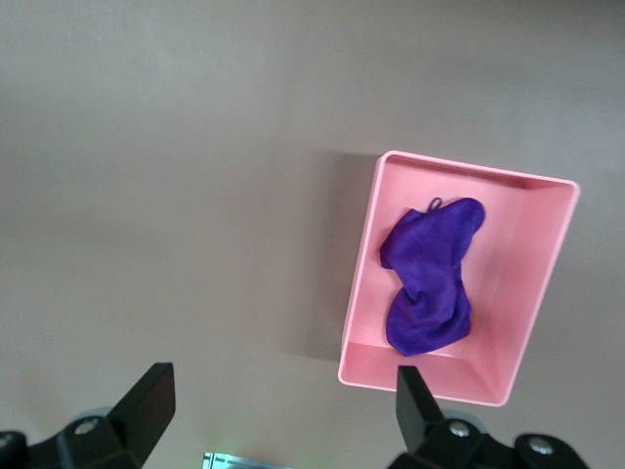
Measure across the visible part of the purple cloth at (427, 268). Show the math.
Actual size ≈ 24.9 cm
Endpoints: (416, 353), (437, 198)
Size in the image = √((437 - 416)² + (353 - 198)²) = 156 px
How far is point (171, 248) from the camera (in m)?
0.585
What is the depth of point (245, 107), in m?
0.529
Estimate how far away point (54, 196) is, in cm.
57.0
